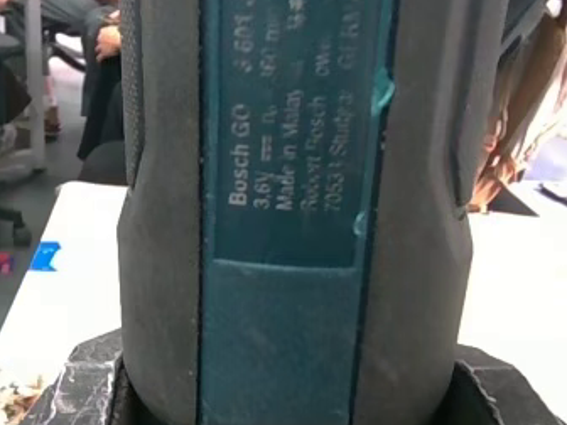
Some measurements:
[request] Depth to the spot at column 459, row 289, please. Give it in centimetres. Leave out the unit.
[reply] 6.8
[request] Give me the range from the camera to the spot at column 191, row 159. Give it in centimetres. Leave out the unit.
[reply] 6.0
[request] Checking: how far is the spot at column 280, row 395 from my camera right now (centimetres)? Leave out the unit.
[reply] 6.3
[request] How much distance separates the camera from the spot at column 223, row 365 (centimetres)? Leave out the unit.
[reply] 6.3
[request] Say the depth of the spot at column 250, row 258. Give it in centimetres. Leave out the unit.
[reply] 6.0
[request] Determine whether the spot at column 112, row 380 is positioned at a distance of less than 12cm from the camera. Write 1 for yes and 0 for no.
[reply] 1
